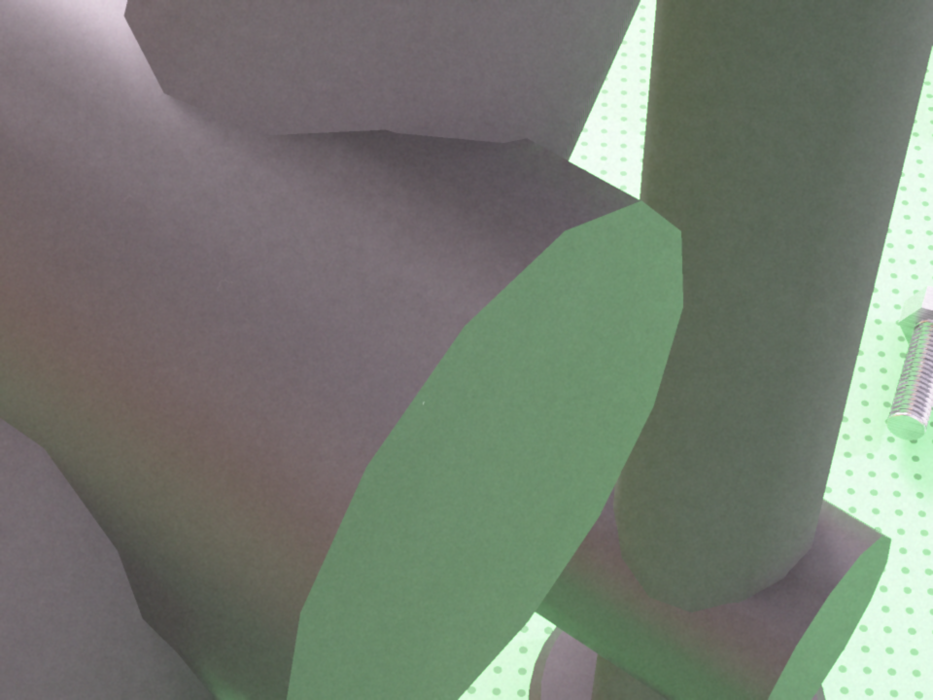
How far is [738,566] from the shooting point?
532 mm

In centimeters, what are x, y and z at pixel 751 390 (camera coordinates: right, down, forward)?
(7.0, 1.0, 46.8)

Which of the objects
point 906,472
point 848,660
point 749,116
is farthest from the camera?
point 906,472

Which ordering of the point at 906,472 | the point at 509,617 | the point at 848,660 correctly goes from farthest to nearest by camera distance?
1. the point at 906,472
2. the point at 848,660
3. the point at 509,617

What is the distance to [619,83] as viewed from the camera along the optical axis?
90.3 cm

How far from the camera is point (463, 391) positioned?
20.3cm

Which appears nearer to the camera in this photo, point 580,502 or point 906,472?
point 580,502

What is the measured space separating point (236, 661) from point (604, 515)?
0.36 meters

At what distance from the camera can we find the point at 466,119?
8.55 inches

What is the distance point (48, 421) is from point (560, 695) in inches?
18.10

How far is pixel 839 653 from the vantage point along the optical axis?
0.61m

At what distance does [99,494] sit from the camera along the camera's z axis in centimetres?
21.0

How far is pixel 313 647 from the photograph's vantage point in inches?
8.03

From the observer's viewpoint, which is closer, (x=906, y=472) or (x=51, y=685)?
(x=51, y=685)

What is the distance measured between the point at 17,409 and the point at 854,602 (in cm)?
41.3

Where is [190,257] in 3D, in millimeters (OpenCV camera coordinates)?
(-30, -10, 205)

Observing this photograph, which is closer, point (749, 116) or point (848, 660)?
point (749, 116)

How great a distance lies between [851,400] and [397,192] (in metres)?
0.60

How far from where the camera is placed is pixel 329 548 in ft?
0.64

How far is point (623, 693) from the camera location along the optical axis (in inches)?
24.08

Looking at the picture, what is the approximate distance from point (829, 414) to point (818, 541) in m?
0.07

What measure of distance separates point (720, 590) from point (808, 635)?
0.03 m

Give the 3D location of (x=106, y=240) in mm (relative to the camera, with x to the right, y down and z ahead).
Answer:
(-39, -12, 208)
